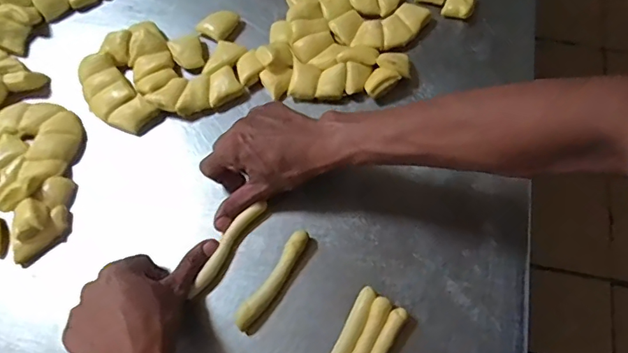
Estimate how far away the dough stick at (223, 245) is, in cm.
47.2
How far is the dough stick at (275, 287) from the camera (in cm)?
45.4
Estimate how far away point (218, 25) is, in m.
0.588
